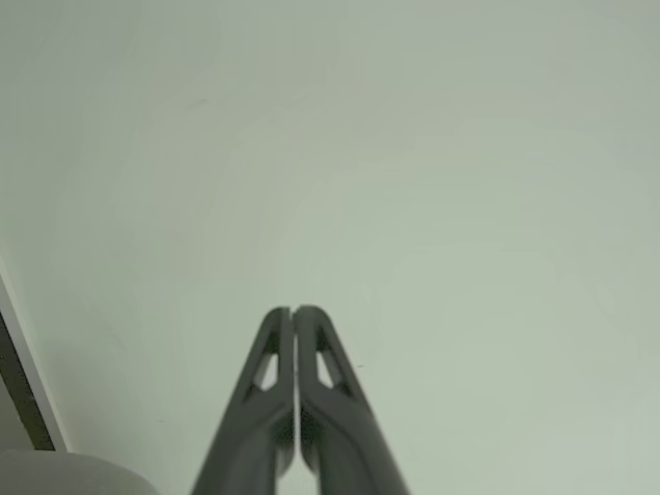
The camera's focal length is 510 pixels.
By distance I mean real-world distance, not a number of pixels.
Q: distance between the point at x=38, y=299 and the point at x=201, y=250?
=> About 27.5 centimeters.
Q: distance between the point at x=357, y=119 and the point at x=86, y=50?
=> About 32.0 centimeters.
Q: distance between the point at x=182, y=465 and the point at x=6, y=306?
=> About 43.6 centimeters.
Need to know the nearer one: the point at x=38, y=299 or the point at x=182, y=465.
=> The point at x=38, y=299.
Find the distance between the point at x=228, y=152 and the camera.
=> About 62.7 centimeters.
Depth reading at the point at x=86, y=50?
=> About 56.1 centimeters.
